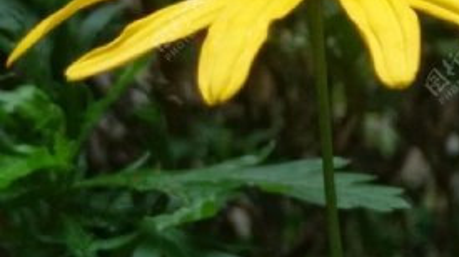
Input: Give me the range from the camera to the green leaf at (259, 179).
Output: around 26.8 centimetres
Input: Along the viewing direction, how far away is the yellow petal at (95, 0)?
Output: around 23.3 centimetres
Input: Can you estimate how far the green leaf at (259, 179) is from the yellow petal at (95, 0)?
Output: around 4.3 centimetres
